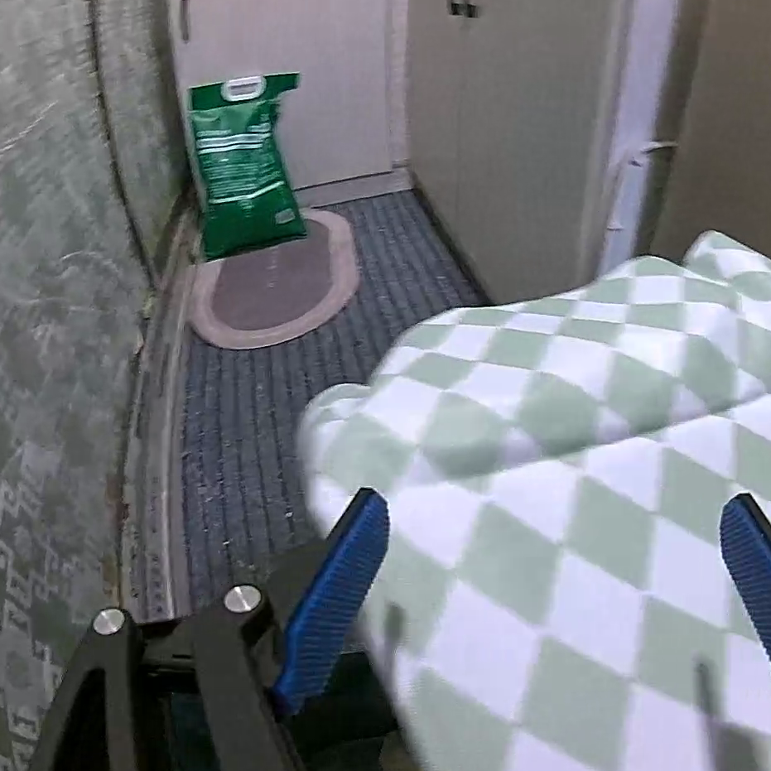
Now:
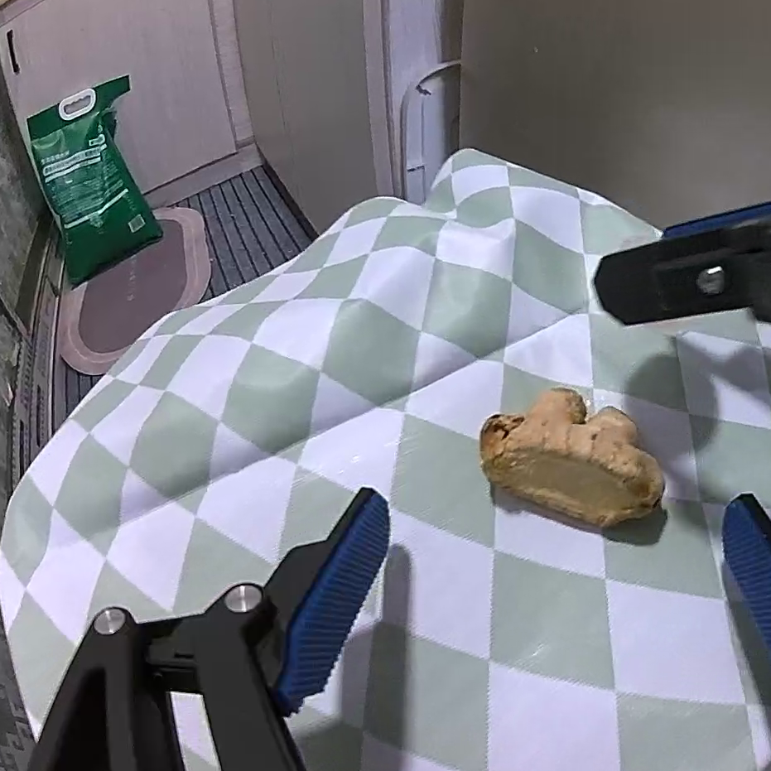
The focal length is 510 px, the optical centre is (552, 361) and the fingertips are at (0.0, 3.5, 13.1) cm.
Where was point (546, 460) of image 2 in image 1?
out of view
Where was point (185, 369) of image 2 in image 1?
[551, 357]
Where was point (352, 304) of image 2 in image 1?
[693, 338]
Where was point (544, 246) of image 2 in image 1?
out of view
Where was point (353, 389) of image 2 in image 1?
[702, 398]
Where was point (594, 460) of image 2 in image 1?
out of view
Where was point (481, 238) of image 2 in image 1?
[767, 308]
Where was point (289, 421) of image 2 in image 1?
[656, 414]
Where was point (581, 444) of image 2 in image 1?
out of view
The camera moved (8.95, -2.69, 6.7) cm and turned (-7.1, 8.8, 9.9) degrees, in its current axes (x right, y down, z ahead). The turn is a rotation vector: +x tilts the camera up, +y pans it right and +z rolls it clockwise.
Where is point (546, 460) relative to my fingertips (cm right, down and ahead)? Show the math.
Match in image 1: out of view, so can't triangulate
Depth by eye ≈ 12.6 cm
Right of the camera = (x - centre x) · depth / focal length = (546 - 552) · 12.6 / 510 = -0.1 cm
Down from the camera = (y - centre y) · depth / focal length = (460 - 361) · 12.6 / 510 = 2.4 cm
Offset = (right, down, depth) - fingertips = (-0.1, 2.4, 12.6) - (0.0, 3.5, 13.1) = (-0.1, -1.1, -0.5) cm
If I closed now, would that point be between the fingertips? maybe
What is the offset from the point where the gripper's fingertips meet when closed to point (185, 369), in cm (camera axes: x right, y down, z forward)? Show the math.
Match in image 1: (551, 357)
Lens distortion: too large to triangulate
Depth by eye ≈ 14.0 cm
Right of the camera ≈ -12.4 cm
Down from the camera ≈ 0.3 cm
Offset = (right, down, depth) - fingertips = (-12.4, 0.3, 14.0) - (0.0, 3.5, 13.1) = (-12.4, -3.2, 0.9) cm
If I closed now, would that point be between the fingertips? no
